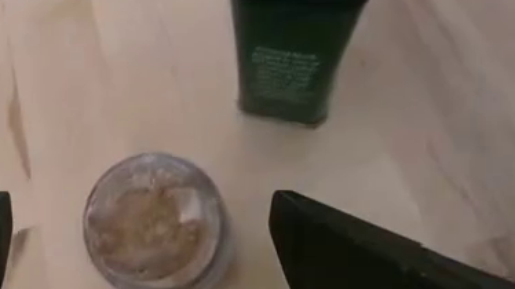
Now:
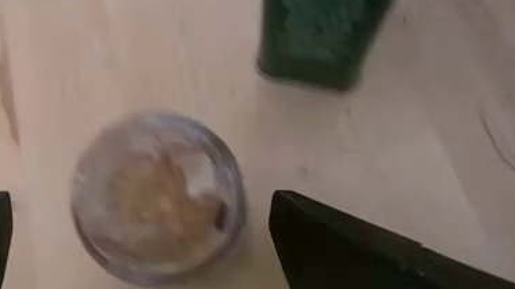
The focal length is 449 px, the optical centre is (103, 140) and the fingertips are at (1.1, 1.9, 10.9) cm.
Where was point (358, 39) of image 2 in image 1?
[319, 85]
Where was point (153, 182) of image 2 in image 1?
[151, 211]
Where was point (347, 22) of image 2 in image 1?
[307, 74]
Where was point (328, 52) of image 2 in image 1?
[295, 96]
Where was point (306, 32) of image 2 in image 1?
[274, 82]
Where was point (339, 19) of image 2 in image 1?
[300, 72]
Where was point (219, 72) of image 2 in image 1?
[206, 110]
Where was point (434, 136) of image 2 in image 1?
[390, 162]
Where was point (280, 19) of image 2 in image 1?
[252, 73]
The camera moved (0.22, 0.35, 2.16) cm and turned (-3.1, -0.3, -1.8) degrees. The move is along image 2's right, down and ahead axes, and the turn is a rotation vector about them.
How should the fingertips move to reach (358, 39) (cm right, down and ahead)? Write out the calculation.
Match in image 1: (319, 85)
Lens distortion: small
Corrected for the turn = (319, 85) rotated by (3.1, 0.3, 1.8) degrees = (326, 67)
Disparity in x = 326 - 358 = -32 px
Pixels from centre = 326 - 103 = 223 px
Depth = (focal length * move right - pixels from centre * move ahead) / disparity = (449 * 0.22 - 223 * 2.16) / (-32) = (98.78 - 481.68) / (-32) = -382.9 / (-32) = 12.0 cm
Right of the camera = (x - centre x) * depth / focal length = (358 - 103) * 12.0 / 449 = 6.8 cm
Down from the camera = (y - centre y) * depth / focal length = (39 - 140) * 12.0 / 449 = -2.7 cm
From the fingertips = (right, down, depth) - fingertips = (6.8, -2.7, 12.0) - (1.1, 1.9, 10.9) = (5.7, -4.6, 1.1) cm
Between the fingers? no
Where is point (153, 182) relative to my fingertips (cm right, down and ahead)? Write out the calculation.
Match in image 1: (151, 211)
Lens distortion: small
Corrected for the turn = (151, 211) rotated by (3.1, 0.3, 1.8) degrees = (151, 188)
Disparity in y = 188 - 182 = 6 px, too small to triangulate
Estimated depth ≈ 10.5 cm
Right of the camera = (x - centre x) * depth / focal length = (153 - 103) * 10.5 / 449 = 1.2 cm
Down from the camera = (y - centre y) * depth / focal length = (182 - 140) * 10.5 / 449 = 1.0 cm
From the fingertips = (right, down, depth) - fingertips = (1.2, 1.0, 10.5) - (1.1, 1.9, 10.9) = (0.1, -0.9, -0.4) cm
Between the fingers? yes
